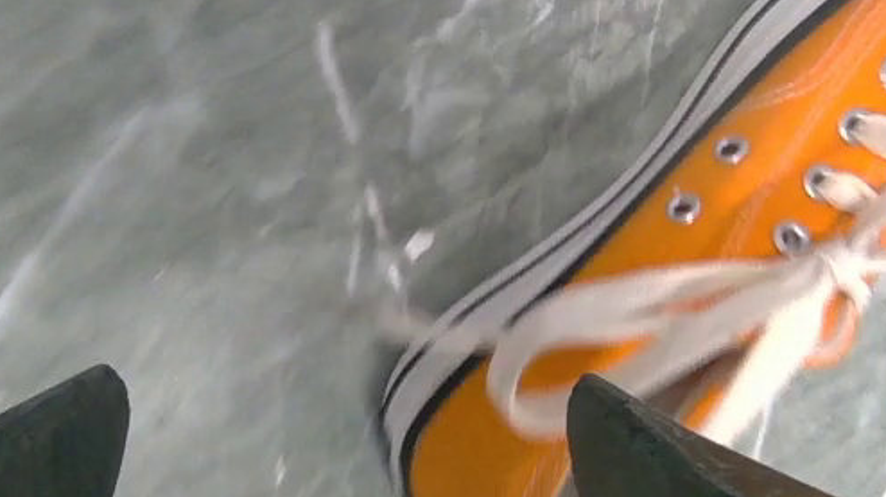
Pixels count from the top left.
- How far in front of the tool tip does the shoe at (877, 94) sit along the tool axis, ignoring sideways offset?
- 7.7 centimeters.
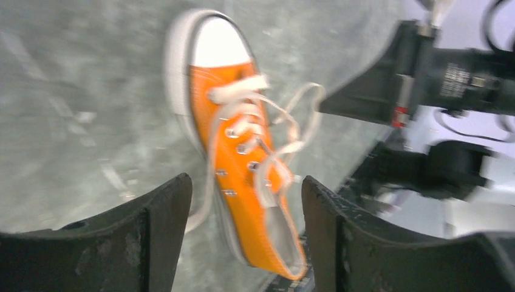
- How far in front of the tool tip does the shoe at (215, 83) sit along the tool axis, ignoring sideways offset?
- 8.7 centimeters.
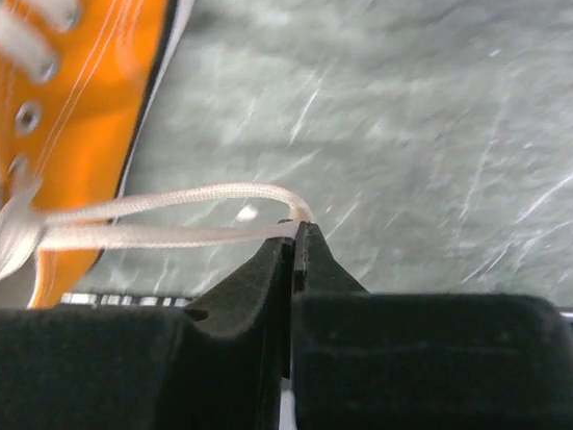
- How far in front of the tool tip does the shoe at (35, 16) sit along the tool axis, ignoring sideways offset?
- 2.8 centimeters.
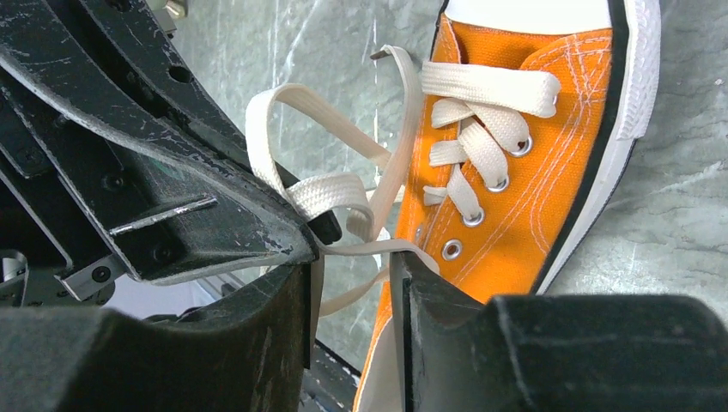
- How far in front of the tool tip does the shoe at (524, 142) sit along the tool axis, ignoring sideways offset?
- 2.4 centimeters.
